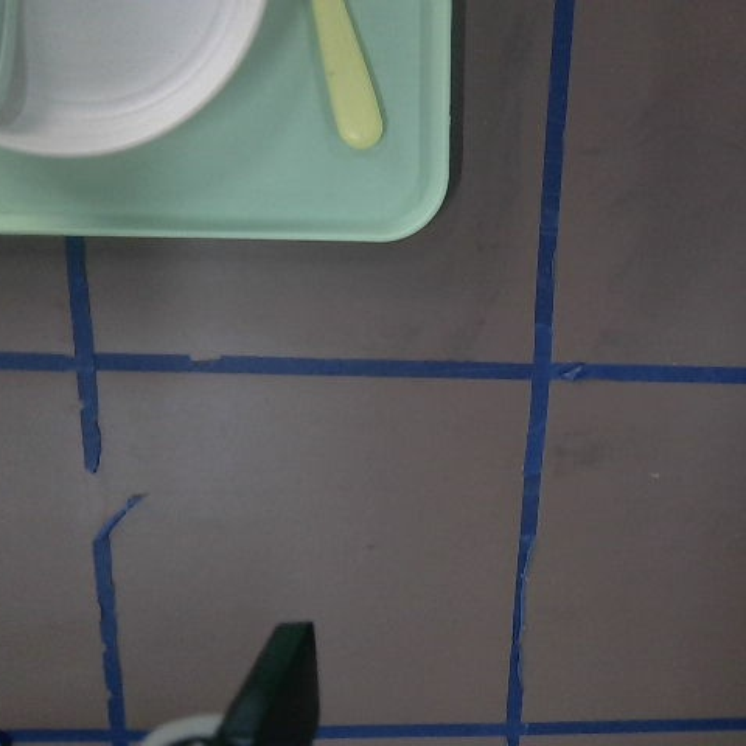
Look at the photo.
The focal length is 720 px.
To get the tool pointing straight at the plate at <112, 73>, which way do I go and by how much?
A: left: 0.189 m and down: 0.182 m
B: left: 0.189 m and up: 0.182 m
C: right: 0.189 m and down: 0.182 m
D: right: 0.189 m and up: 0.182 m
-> B
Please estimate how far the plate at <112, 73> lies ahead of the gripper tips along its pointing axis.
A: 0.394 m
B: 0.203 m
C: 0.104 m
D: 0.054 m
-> B
